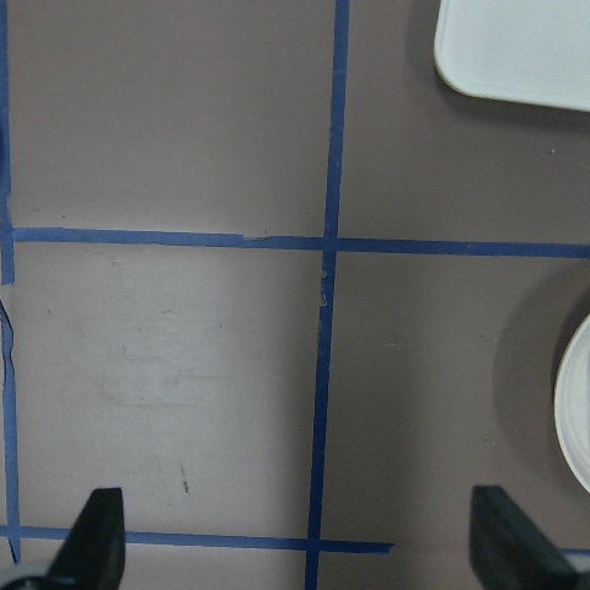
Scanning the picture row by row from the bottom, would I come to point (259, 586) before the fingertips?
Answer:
yes
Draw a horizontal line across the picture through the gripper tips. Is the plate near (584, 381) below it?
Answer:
no
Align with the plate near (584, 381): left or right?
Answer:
right
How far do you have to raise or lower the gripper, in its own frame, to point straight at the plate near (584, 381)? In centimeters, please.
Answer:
down 3.3 cm
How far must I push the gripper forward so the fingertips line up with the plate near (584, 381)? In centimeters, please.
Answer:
26.0 cm
